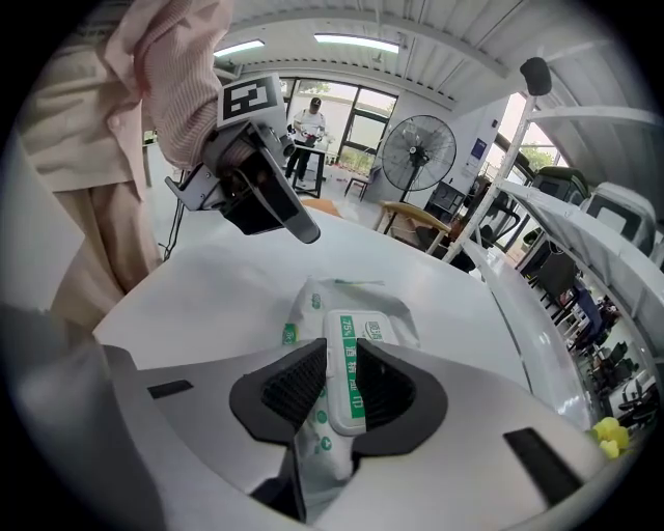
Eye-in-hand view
how far away is pixel (354, 157) from the camera in this shot
Give it in inches. Answer in a sentence.
I'd say 127 inches.
How far is pixel (362, 242) from pixel (455, 168), in inches? Tell me briefly.
Roughly 161 inches.
Tell me the distance from the viewpoint to pixel (219, 343). Give it in inches. Tell me briefly.
Maybe 4 inches.
